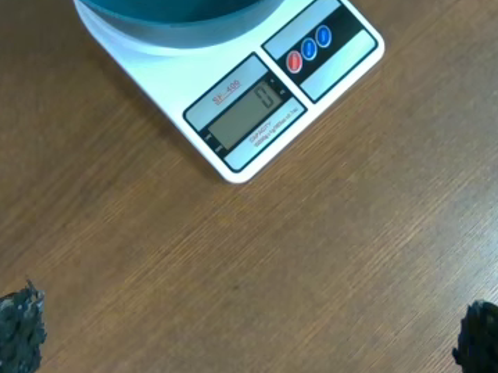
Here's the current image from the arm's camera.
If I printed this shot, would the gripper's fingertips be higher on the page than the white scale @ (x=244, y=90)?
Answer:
no
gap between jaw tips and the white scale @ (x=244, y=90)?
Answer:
23.0 centimetres
